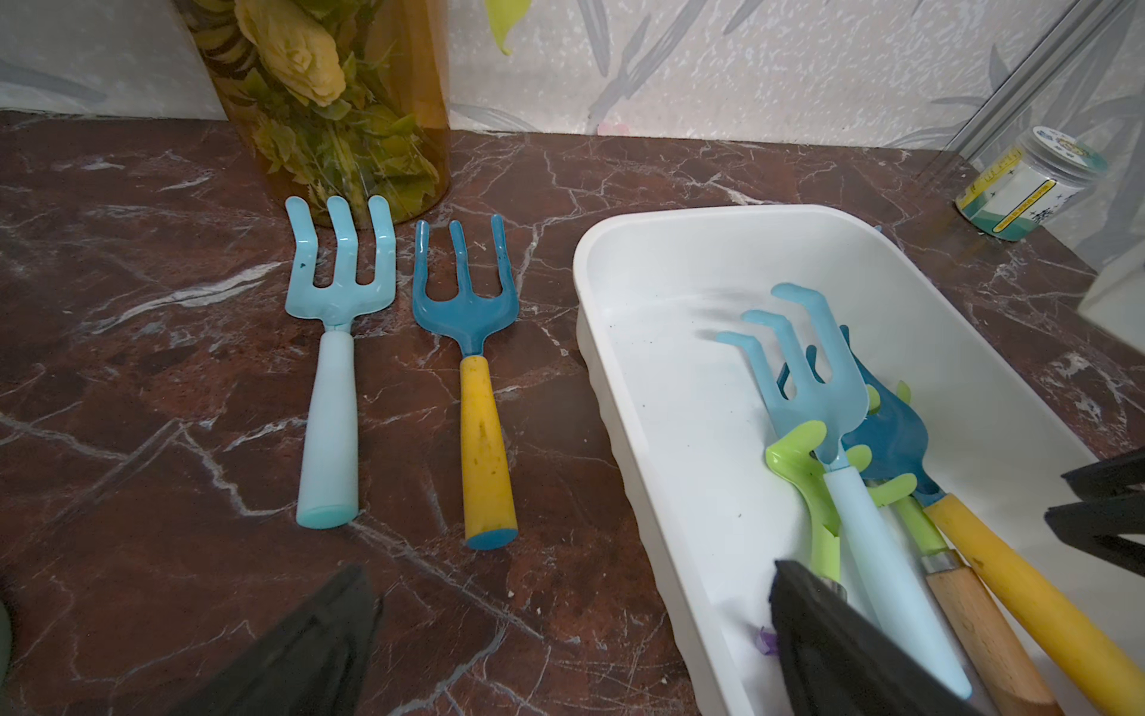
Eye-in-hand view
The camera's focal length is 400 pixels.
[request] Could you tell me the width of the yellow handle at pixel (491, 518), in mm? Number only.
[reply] 23
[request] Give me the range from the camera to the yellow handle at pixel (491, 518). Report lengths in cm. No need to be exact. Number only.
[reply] 19
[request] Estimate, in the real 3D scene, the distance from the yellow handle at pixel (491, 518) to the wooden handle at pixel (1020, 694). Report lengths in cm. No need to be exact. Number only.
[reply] 27
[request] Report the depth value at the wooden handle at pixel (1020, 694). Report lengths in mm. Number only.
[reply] 194
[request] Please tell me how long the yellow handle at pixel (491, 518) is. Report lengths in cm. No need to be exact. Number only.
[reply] 10
